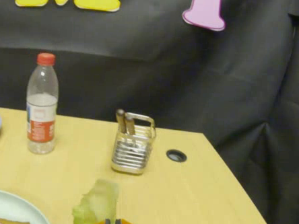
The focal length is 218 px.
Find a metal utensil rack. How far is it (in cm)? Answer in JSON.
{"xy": [132, 145], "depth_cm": 44.9}
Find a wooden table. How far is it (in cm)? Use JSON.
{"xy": [225, 219], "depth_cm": 35.5}
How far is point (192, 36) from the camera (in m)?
0.678
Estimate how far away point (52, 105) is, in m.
0.427
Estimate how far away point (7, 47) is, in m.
0.628
